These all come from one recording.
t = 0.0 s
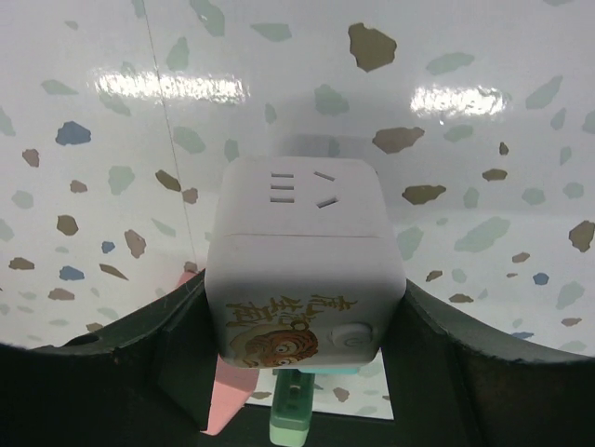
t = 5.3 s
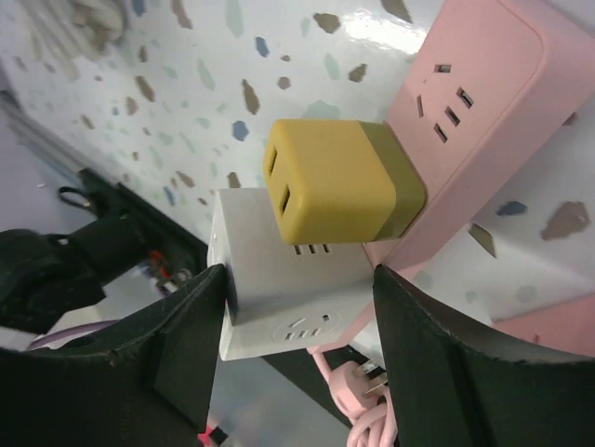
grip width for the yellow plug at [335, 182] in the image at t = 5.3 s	5.2 cm
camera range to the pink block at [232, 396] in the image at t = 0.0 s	18.4 cm
